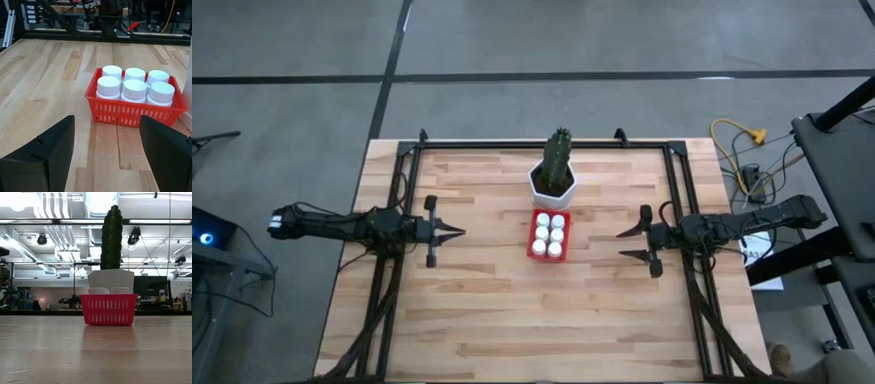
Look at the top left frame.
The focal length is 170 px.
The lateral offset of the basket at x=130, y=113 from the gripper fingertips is 0.044 m to the right.
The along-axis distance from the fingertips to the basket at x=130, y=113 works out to 0.147 m.
